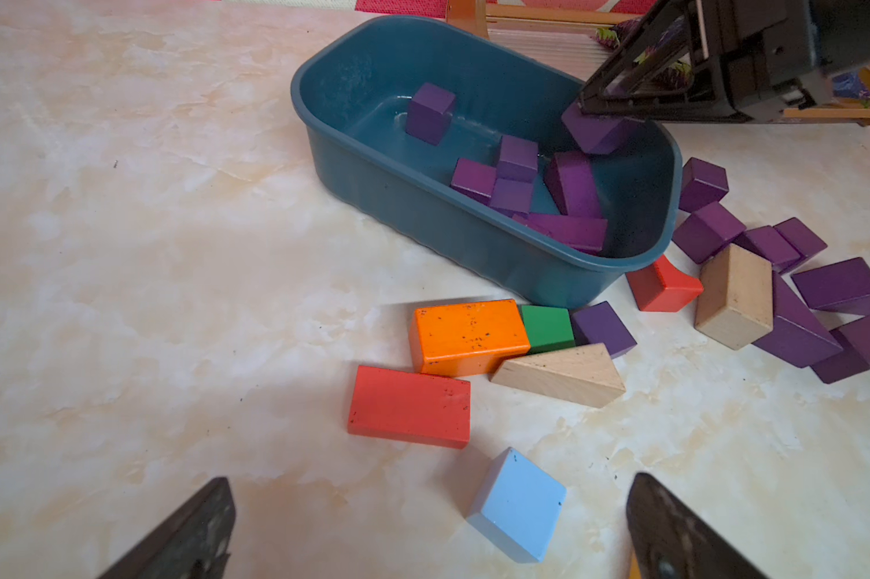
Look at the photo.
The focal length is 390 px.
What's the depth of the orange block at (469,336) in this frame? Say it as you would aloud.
Twenty centimetres
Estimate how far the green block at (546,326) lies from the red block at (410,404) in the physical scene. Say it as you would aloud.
Nine centimetres
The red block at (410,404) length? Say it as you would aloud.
Six centimetres
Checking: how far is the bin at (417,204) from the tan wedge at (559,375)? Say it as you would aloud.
Twelve centimetres
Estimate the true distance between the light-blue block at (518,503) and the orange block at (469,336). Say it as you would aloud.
Seven centimetres
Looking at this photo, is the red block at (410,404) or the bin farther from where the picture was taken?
The bin
